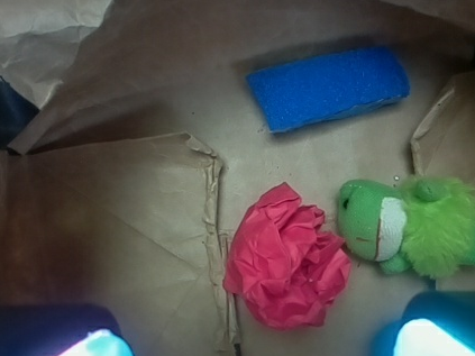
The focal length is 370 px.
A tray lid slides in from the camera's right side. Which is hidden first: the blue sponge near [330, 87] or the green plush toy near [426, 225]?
The green plush toy.
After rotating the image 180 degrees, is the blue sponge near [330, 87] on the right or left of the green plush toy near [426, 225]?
Right.
